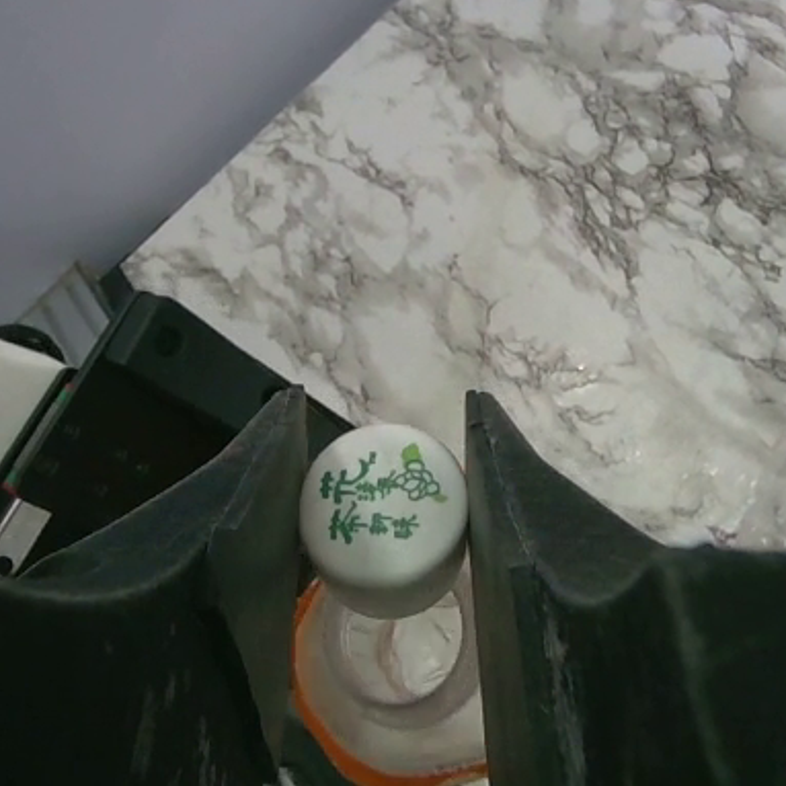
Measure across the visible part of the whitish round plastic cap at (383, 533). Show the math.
Real size: about 3.1 cm
Endpoints: (383, 425), (383, 618)
Size in pixels = 618 - 425 = 193 px
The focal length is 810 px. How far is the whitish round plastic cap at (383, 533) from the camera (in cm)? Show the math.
Depth = focal length * real size / size in pixels = 810 * 3.1 / 193 = 13.0 cm
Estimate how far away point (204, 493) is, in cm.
9.6
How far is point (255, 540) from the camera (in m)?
0.085
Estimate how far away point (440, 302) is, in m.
0.599
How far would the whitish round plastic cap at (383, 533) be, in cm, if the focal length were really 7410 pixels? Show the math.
Depth = focal length * real size / size in pixels = 7410 * 3.1 / 193 = 119.0 cm
